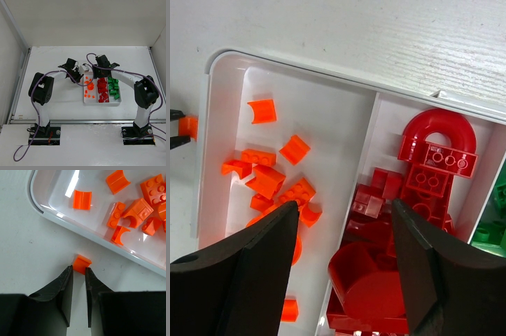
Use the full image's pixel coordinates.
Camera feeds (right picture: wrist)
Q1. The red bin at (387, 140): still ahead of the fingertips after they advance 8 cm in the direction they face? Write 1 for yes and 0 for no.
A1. 0

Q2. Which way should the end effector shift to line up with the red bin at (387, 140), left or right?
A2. Looks like right.

